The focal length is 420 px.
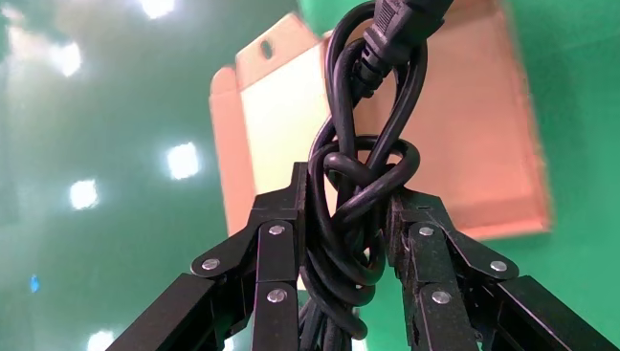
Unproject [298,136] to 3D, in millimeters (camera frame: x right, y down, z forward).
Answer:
(-13, -49, 527)

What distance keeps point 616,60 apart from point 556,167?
0.342 ft

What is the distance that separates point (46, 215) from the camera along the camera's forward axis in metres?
0.850

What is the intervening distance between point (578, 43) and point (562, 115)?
0.065 meters

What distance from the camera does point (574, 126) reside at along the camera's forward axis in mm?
371

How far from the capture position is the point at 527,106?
39.0 centimetres

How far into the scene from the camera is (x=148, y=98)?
681 millimetres

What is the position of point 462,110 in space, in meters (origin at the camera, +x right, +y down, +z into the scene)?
(0.156, -0.066, 0.419)

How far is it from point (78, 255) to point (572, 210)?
807 mm

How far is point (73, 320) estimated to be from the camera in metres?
0.814

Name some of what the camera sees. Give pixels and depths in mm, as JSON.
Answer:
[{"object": "box", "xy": [479, 131], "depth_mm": 412}]

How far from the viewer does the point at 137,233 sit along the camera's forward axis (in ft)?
2.312

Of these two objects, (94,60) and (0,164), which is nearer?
(94,60)

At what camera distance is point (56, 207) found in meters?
0.829

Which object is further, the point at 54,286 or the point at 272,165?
the point at 54,286

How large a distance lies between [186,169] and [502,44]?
0.465 metres

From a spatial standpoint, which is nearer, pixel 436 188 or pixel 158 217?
pixel 436 188

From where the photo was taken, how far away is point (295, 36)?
51.9 cm
